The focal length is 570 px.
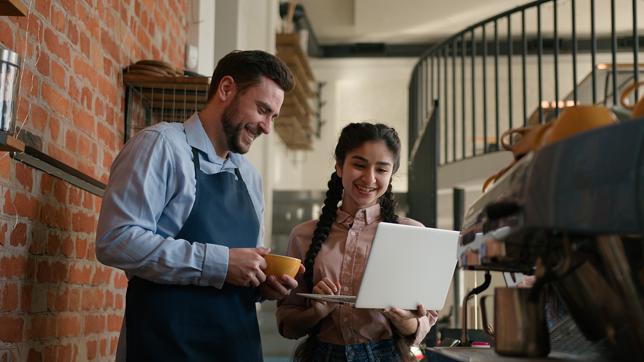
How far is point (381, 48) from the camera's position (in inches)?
366

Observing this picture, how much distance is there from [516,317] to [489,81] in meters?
8.89

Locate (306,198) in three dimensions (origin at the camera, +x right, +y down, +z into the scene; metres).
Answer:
(-0.16, 0.19, 6.11)

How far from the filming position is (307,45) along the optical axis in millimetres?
8125

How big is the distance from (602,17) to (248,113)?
7.89 metres

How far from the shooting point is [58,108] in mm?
1657

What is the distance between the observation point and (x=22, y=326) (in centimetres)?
145

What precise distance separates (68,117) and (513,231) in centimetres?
146

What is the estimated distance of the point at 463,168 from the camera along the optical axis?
15.3 feet

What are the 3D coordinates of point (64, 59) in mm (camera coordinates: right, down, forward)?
(-765, -360, 1706)

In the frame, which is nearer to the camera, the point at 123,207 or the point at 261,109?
the point at 123,207

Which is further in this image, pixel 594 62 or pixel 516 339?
pixel 594 62

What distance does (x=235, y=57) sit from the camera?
1.65 metres

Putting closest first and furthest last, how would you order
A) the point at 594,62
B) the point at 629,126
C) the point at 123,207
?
the point at 629,126, the point at 123,207, the point at 594,62

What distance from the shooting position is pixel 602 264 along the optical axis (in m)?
0.74

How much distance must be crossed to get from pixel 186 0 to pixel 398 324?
7.73 feet

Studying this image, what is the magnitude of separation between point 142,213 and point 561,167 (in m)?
0.97

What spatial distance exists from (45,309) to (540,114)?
3134 mm

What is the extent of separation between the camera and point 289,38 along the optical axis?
5805 mm

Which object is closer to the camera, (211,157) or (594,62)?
(211,157)

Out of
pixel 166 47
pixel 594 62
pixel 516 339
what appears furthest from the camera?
pixel 594 62

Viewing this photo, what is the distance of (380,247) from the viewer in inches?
52.0

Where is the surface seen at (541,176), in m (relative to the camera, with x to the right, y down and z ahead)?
(0.26, -0.01, 0.68)
